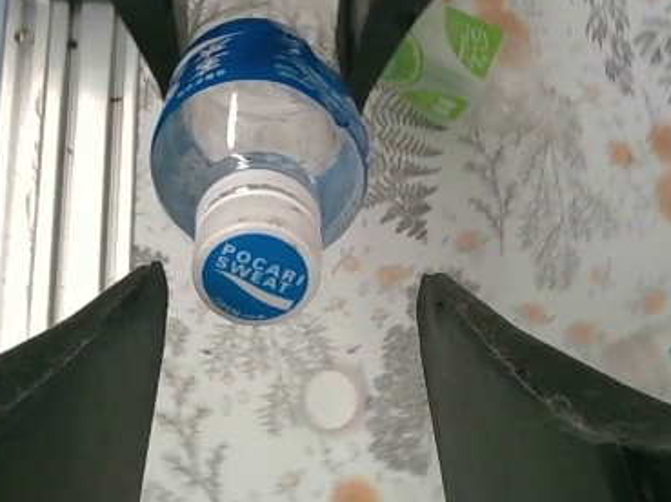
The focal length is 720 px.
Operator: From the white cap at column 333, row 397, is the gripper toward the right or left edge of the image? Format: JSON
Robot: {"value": "left"}
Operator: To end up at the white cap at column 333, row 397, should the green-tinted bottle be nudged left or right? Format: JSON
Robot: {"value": "left"}
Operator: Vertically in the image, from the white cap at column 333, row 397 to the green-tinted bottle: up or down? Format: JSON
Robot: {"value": "up"}
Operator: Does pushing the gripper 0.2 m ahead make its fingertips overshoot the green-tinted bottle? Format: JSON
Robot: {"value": false}
